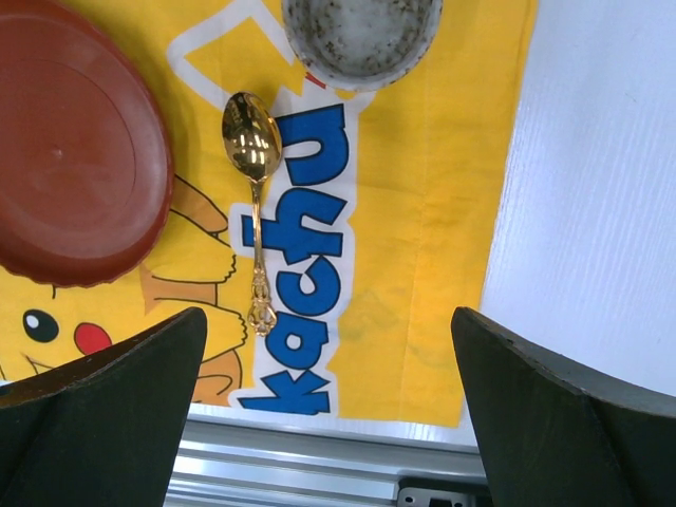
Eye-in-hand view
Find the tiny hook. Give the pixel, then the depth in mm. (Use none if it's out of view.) none
how far away is pixel (x=238, y=267) from the camera in this shot
(Unit: mm) It's roughly 280 millimetres from the lens.
Locate the shiny gold metal spoon and estimate the distance from the camera (mm). (Use none if it's out of view.) (x=252, y=142), 227 millimetres
If you measured straight from the grey speckled bowl near (x=359, y=32) to pixel (x=537, y=307) with a ruler, what would you get? (Unit: mm)
(Use none if it's out of view.) I'd say 202 millimetres.
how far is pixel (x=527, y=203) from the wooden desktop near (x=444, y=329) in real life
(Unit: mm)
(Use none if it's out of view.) none
what's the real distance pixel (x=472, y=188) to pixel (x=665, y=282)
(Unit: mm) About 140 millimetres.
